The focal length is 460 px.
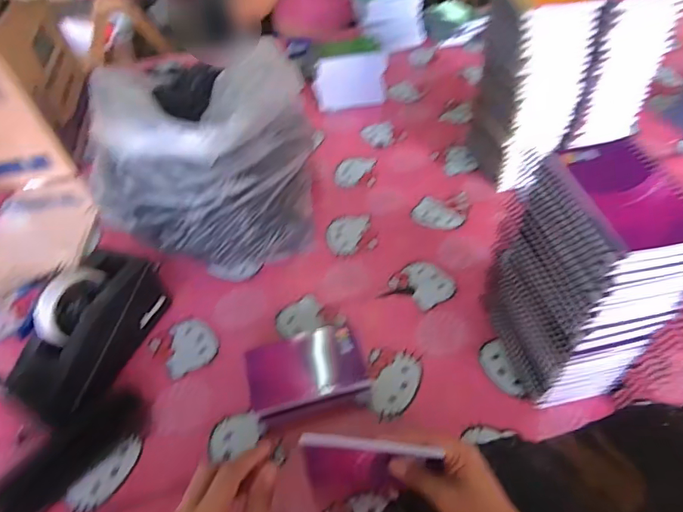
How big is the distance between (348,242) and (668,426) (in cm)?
45.0

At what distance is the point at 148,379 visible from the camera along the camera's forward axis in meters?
0.560

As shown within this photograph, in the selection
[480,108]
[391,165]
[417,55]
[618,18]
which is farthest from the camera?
[417,55]

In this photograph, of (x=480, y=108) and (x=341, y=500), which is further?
(x=480, y=108)

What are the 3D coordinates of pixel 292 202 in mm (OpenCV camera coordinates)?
(-71, -78, 685)

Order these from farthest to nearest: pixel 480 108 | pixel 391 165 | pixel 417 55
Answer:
pixel 417 55, pixel 391 165, pixel 480 108

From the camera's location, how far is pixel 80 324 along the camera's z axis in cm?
52.3

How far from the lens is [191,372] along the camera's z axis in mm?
565

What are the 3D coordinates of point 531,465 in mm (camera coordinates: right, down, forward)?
(192, 212, 450)

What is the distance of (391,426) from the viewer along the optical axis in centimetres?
50.3

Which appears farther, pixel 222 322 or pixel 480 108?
pixel 480 108

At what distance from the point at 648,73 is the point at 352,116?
511 millimetres

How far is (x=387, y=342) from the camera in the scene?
0.568 metres

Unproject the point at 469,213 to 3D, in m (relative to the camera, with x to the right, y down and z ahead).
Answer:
(0.200, -0.066, 0.708)

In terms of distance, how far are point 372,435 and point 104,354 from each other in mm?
320

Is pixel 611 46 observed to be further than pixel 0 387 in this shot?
Yes

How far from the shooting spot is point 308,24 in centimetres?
144.5

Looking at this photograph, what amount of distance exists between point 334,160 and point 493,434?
0.532 meters

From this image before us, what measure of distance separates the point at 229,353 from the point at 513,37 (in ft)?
1.750

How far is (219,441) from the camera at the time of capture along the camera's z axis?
506mm

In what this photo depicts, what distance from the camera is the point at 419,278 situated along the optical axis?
2.068 ft

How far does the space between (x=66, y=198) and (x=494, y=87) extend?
0.746 metres

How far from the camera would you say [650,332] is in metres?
0.401
